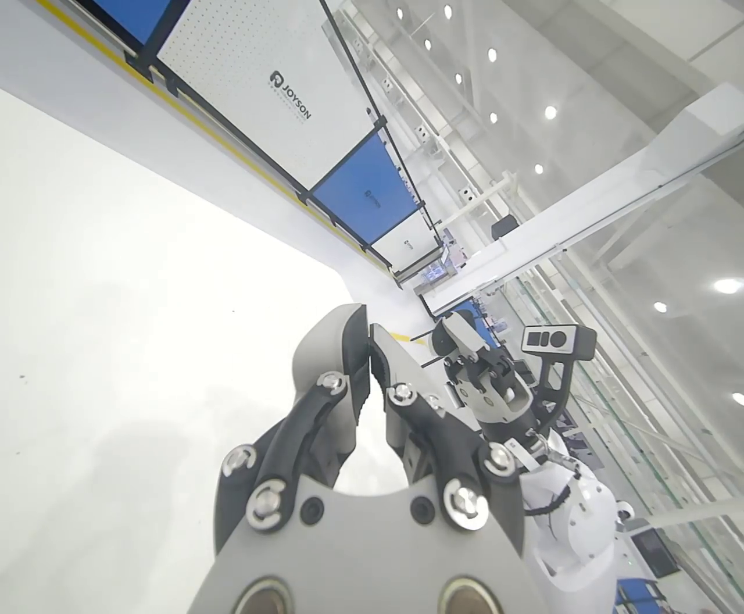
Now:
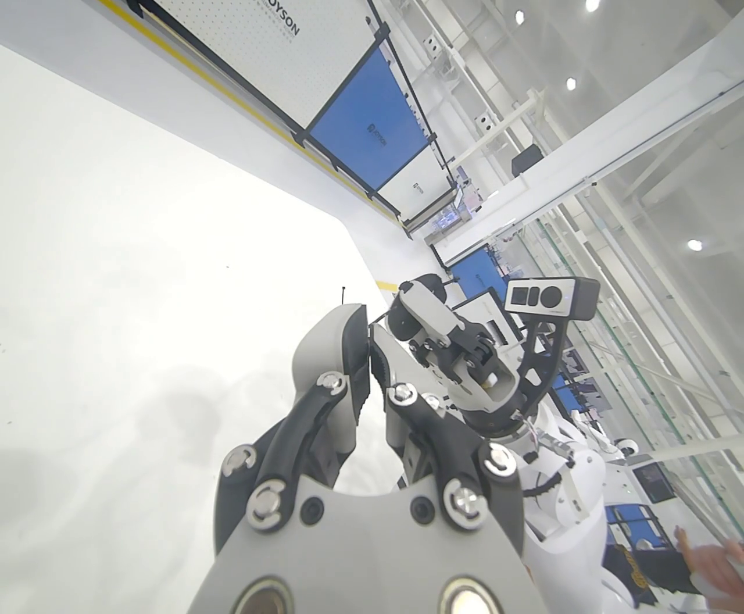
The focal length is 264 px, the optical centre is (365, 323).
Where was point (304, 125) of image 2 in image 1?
[308, 187]
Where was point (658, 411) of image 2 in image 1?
[650, 471]
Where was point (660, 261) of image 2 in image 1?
[632, 320]
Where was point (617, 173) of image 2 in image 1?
[584, 242]
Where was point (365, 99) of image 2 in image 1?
[363, 170]
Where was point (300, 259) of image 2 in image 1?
[303, 303]
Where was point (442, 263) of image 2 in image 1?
[430, 312]
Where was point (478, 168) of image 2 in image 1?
[462, 231]
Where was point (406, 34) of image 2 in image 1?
[400, 122]
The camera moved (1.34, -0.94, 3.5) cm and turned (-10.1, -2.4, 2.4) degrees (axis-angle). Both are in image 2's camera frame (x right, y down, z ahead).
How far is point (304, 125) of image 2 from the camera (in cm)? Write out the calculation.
Same point in image 1: (308, 187)
Lens distortion: small
With the camera's turn undone = (308, 187) rotated by (10.1, 2.4, -2.4) degrees = (306, 126)
Disparity in x = 306 − 304 = 2 px, too small to triangulate
Depth ≈ 200.5 cm
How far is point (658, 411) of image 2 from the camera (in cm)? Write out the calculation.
Same point in image 1: (650, 471)
Lens distortion: too large to triangulate
Depth ≈ 386.7 cm
